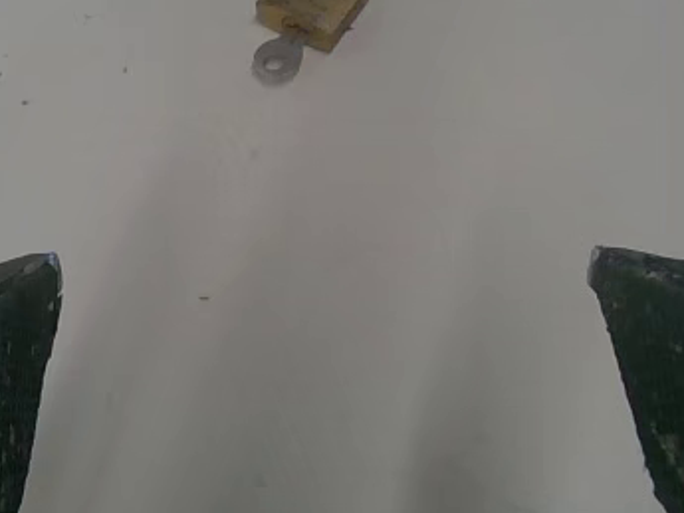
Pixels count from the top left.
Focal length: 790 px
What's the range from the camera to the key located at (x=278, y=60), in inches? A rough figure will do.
8 in
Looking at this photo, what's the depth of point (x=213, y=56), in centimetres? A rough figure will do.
21 cm
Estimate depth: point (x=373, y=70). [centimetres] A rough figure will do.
21 cm
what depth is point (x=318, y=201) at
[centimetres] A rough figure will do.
20 cm
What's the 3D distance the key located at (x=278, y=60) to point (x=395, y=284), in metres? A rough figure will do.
0.07 m
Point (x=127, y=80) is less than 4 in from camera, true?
No
